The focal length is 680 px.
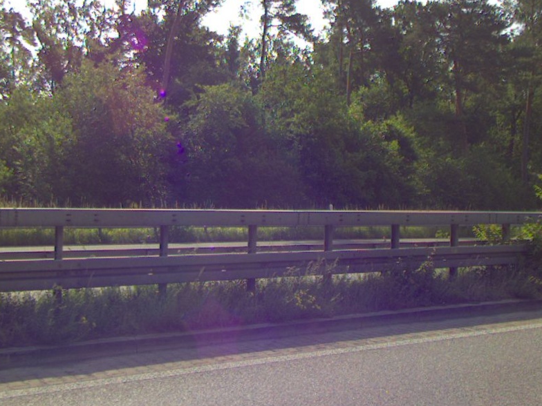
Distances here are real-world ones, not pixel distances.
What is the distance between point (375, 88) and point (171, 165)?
132 ft

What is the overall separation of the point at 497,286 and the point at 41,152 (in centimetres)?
2535

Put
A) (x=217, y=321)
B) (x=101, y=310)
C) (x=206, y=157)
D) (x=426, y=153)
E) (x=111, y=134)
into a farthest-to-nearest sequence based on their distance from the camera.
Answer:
1. (x=426, y=153)
2. (x=206, y=157)
3. (x=111, y=134)
4. (x=217, y=321)
5. (x=101, y=310)

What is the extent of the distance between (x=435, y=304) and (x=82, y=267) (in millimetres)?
4751

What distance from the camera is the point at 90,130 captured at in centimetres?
3477

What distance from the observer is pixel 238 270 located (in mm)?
8490

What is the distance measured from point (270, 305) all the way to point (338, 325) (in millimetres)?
937

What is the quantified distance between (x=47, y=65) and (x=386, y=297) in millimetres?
48850

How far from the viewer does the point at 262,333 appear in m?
7.57

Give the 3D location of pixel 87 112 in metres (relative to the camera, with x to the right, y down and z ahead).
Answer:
(-10.02, -4.71, 36.08)

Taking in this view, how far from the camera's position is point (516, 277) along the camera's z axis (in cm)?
1088

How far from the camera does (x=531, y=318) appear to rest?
29.6 feet

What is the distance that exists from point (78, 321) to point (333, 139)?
39.0 meters

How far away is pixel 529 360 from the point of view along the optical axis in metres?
6.75

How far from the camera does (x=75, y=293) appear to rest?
6629mm

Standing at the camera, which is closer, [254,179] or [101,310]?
[101,310]

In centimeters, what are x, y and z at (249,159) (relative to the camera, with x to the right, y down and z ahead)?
(-121, -231, 3734)

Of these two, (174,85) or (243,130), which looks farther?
(174,85)

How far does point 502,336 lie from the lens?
794 cm

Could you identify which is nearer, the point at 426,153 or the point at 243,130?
the point at 243,130

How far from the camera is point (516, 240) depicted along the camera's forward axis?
12.6m

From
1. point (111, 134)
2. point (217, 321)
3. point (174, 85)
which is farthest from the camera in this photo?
point (174, 85)

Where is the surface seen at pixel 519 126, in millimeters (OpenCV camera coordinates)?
(20898, -6329, 60601)
